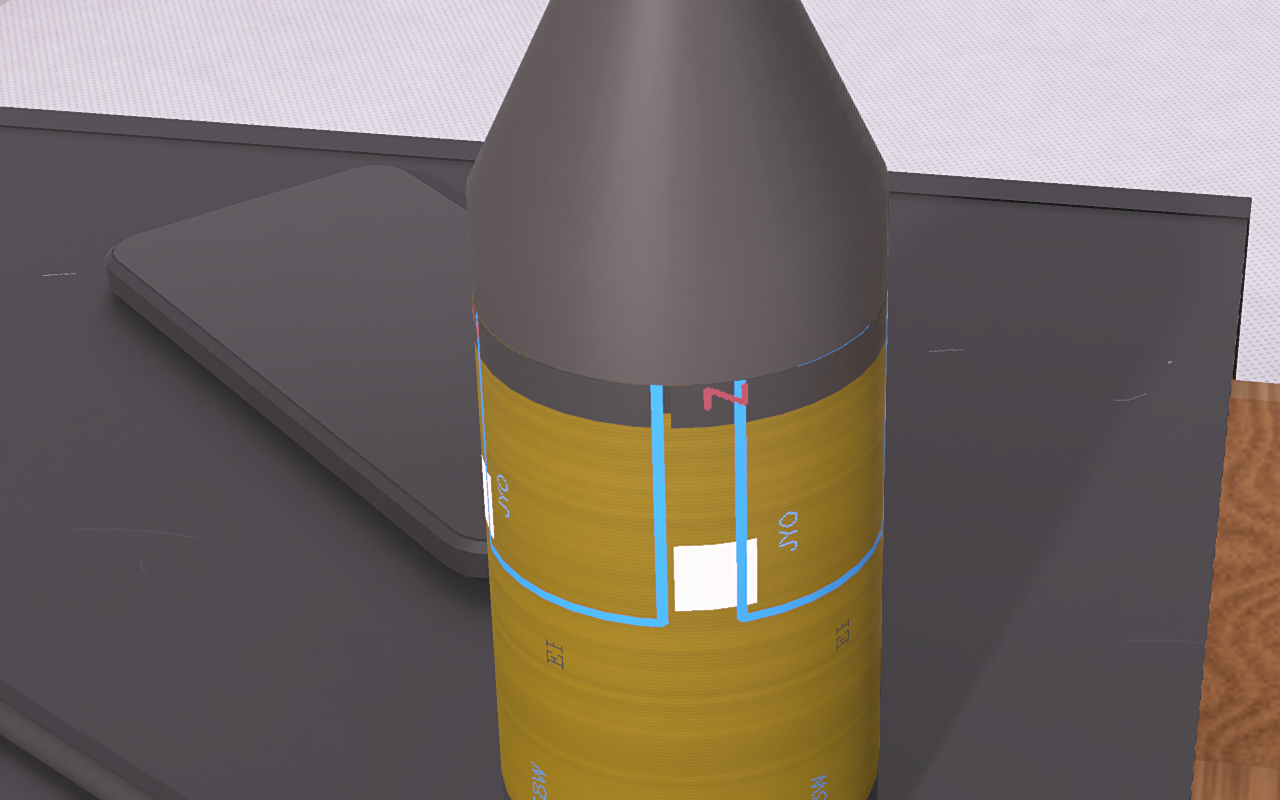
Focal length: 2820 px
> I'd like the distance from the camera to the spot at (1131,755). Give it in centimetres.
about 44.2 cm
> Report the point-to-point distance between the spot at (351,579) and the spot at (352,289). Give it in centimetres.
about 9.5 cm
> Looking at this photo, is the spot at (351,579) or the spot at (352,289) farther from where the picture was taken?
the spot at (352,289)
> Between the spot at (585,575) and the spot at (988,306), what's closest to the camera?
the spot at (585,575)
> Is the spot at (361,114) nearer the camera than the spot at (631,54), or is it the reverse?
the spot at (631,54)
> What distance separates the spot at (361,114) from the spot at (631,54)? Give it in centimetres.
about 351.7 cm
